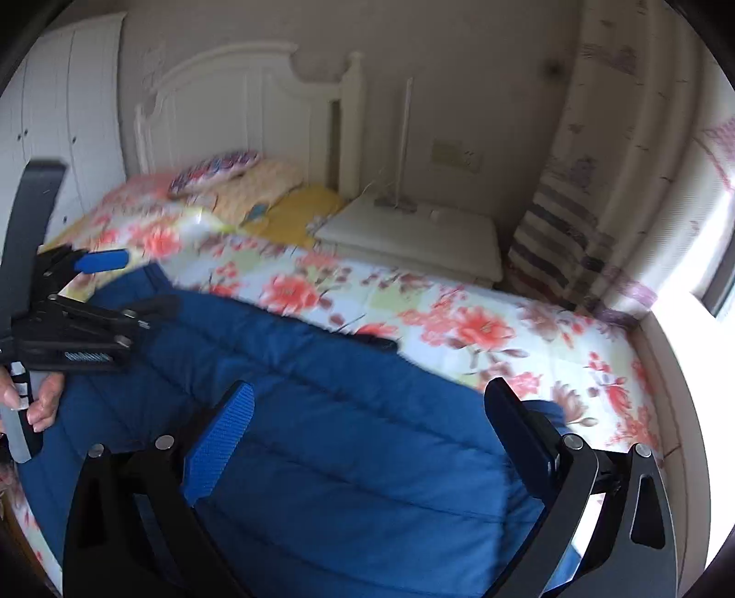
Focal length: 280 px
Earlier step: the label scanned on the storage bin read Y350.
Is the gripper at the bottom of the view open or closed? The gripper is open.
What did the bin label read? The bin label read Y350.
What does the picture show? A bedroom with a dark blue padded garment spread on a floral-covered bed, with black gripper jaws in front of it and another gripper at the left.
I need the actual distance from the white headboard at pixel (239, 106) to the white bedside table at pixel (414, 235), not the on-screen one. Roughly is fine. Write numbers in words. ninety-five centimetres
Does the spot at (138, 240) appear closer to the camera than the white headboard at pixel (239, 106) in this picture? yes
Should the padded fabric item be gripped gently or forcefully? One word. Gently
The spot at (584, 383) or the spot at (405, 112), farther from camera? the spot at (405, 112)
